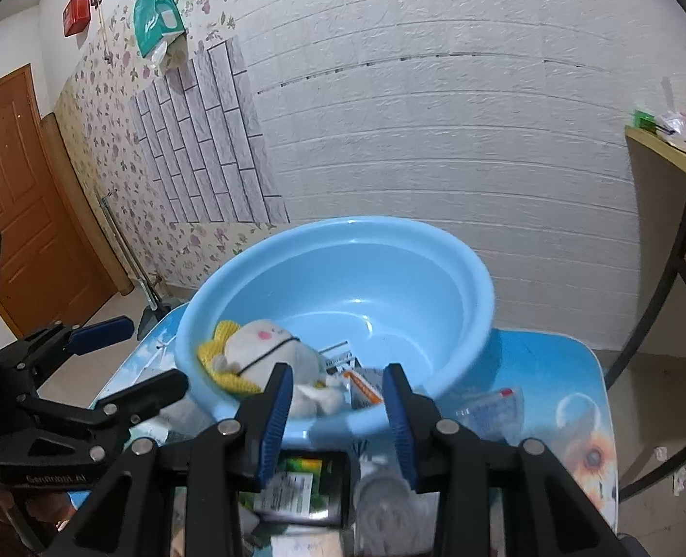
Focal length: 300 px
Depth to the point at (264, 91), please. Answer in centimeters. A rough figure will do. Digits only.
64
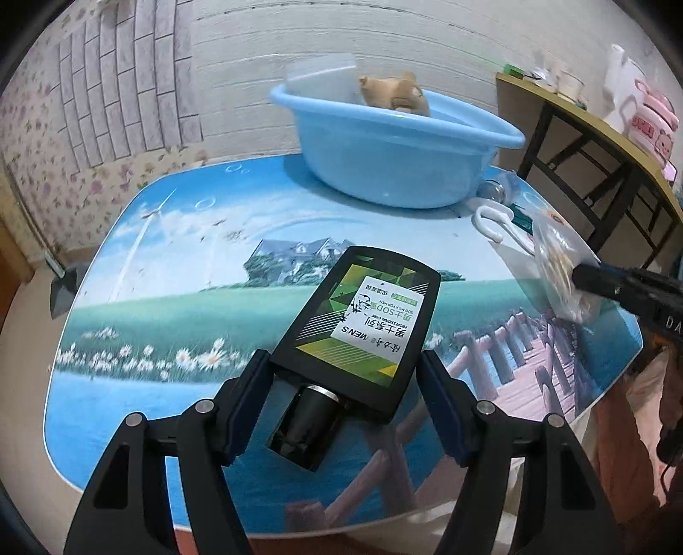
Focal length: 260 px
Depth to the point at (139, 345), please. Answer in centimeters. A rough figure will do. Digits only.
12
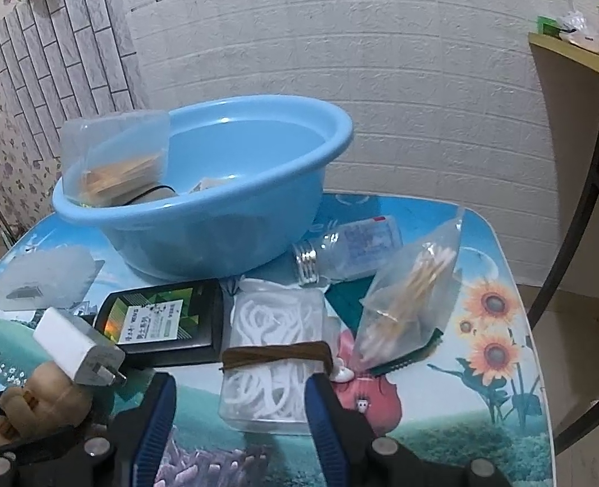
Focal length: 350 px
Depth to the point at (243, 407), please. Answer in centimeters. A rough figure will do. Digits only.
15
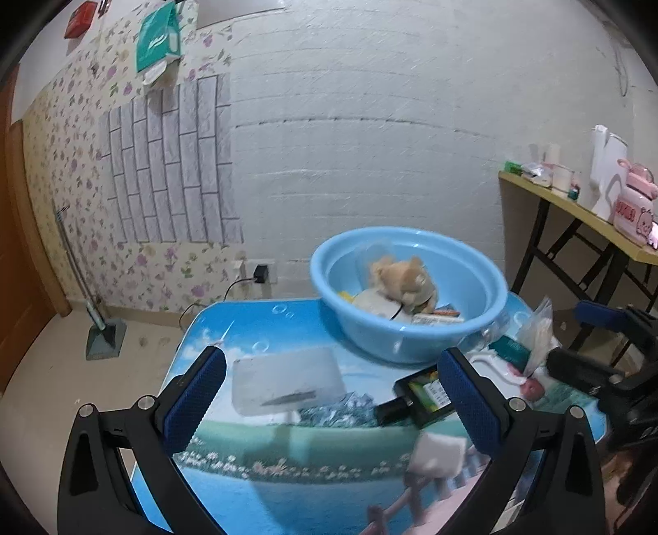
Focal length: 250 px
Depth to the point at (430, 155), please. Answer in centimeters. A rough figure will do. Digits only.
67
